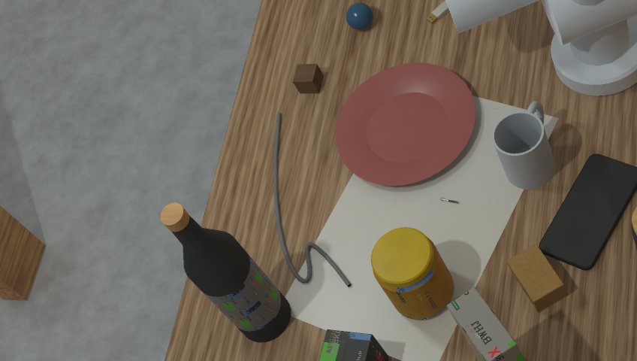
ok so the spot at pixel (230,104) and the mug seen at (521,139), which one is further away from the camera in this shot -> spot at pixel (230,104)
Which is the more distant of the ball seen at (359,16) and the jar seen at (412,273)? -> ball
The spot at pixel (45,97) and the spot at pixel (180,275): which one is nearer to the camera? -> spot at pixel (180,275)
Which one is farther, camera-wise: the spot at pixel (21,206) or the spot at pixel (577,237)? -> spot at pixel (21,206)
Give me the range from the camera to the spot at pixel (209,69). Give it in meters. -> 3.11
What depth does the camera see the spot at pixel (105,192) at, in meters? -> 3.02
